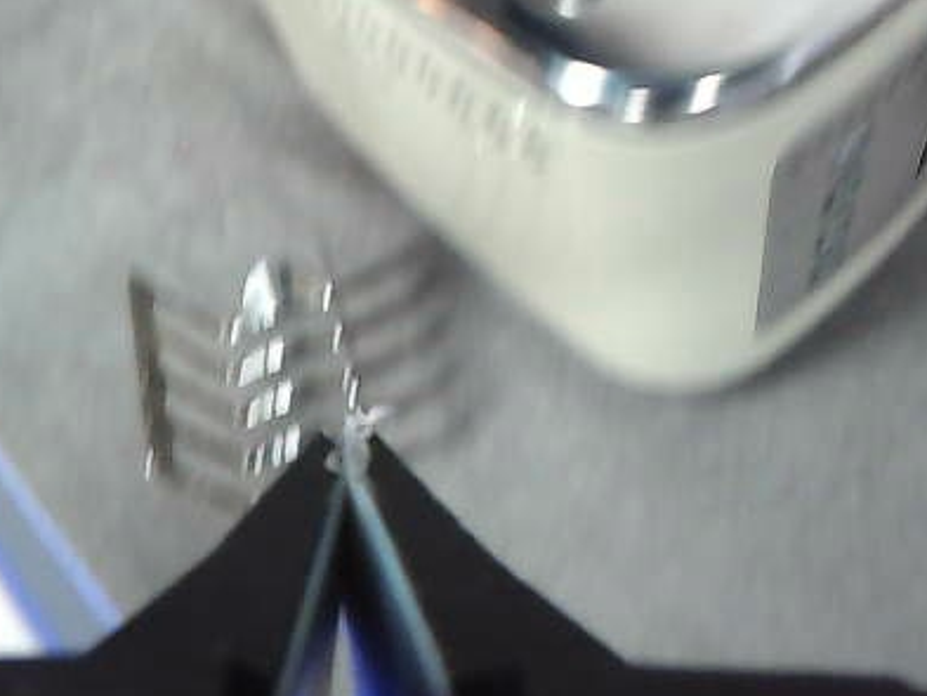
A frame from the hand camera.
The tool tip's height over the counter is 25 centimeters.
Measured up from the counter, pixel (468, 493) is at 0 centimeters.
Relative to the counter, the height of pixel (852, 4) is 18 centimeters.
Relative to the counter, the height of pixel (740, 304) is 7 centimeters.
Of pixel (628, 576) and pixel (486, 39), pixel (628, 576) is lower.
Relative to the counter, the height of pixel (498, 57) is 17 centimeters.
